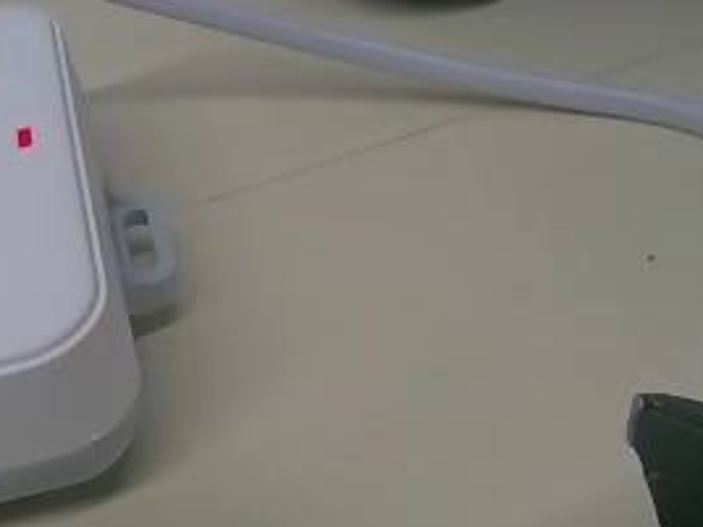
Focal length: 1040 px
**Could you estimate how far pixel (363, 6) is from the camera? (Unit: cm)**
about 25.8 centimetres

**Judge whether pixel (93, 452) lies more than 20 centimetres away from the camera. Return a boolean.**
false

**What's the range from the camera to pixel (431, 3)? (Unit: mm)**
about 257 millimetres

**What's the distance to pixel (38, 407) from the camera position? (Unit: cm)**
about 13.2 centimetres

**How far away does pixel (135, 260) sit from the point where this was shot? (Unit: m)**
about 0.177 metres

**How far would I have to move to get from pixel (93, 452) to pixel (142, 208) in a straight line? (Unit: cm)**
about 5.6 centimetres

